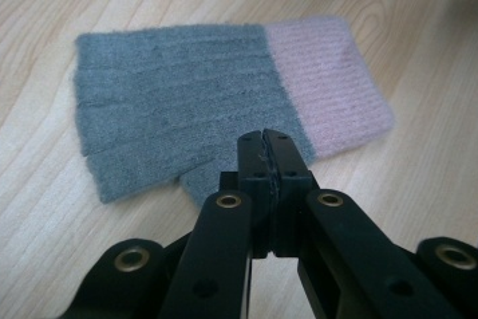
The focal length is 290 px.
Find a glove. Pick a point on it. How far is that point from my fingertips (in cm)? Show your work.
Where the fingertips would meet: pixel (268, 166), depth ≈ 11.2 cm
Glove: pixel (184, 86), depth ≈ 15.1 cm
Forward = object depth - fingertip depth = 15.1 - 11.2 = 3.9 cm
Right of the fingertips ≈ -4.0 cm
Down from the fingertips ≈ -4.1 cm
Distance = √(forward² + right² + down²) = √(3.9² + (-4.0)² + (-4.1)²) = 6.9 cm
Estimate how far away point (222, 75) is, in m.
0.15
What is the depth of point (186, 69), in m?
0.15
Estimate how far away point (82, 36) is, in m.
0.15
